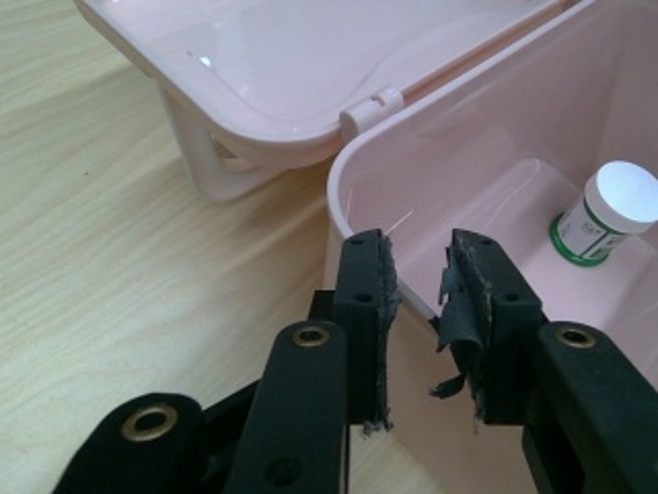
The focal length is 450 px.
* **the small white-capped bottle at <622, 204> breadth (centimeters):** 3.2
